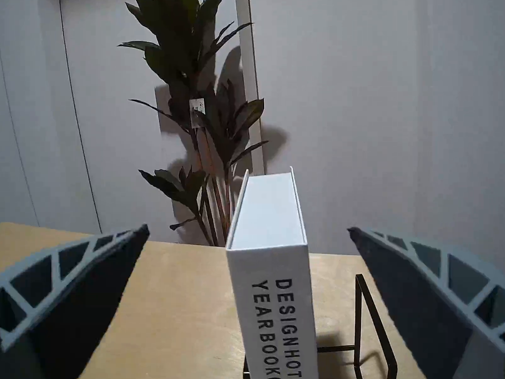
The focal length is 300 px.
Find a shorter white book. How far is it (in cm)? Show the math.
Pixel: (268, 255)
Opposite edges: (239, 320), (313, 313)
Size in pixels = √((313 - 239)² + (320 - 313)²) = 74 px
Real size ≈ 4.5 cm
Distance from the camera = focal length · real size / size in pixels = 300 · 4.5 / 74 = 18.2 cm
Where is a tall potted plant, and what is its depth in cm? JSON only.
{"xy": [207, 110], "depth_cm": 137.3}
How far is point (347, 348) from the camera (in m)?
0.335
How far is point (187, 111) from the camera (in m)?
1.308
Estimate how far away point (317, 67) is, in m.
1.490
